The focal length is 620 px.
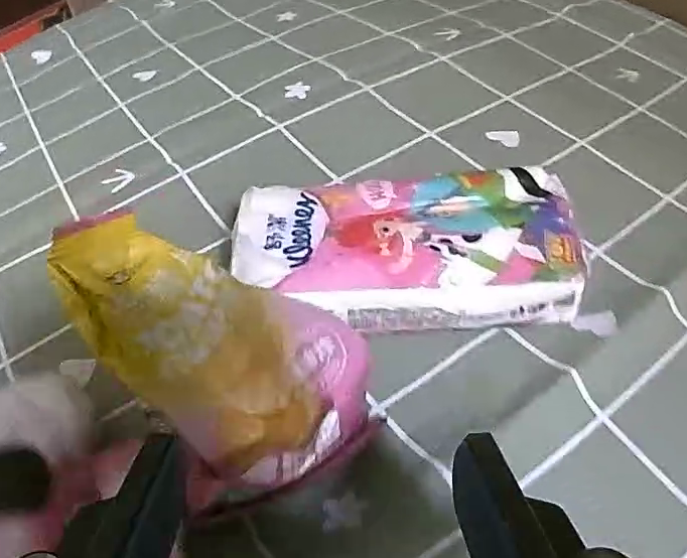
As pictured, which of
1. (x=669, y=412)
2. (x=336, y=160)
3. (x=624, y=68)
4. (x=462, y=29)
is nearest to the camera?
(x=669, y=412)

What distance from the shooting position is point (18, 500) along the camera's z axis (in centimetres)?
13.6

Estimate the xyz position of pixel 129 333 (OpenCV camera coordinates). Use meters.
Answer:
(-0.057, 0.015, 0.159)

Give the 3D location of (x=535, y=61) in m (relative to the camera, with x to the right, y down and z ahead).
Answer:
(0.101, -0.114, 0.301)

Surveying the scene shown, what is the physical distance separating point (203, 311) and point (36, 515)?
0.071m

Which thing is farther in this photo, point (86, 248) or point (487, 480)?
point (86, 248)

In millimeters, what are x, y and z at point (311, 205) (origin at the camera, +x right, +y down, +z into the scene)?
(-10, -24, 204)

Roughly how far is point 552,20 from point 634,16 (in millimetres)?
57

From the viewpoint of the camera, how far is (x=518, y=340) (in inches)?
7.38

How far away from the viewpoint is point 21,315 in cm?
21.5

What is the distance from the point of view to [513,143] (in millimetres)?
256

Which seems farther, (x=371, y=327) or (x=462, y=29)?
(x=462, y=29)

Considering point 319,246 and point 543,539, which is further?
point 319,246

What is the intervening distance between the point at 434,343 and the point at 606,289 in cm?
6.3

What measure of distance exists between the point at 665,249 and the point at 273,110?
0.186 meters

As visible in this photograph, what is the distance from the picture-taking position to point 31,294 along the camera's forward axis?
222 mm

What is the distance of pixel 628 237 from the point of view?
0.693 feet

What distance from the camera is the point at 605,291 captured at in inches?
7.68

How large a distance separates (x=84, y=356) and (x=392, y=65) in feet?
0.683

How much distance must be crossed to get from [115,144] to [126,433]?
16.5 cm

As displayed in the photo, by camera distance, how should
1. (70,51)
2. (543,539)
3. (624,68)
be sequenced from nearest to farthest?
(543,539) < (624,68) < (70,51)

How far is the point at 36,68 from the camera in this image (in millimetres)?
364

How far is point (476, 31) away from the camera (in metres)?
0.328
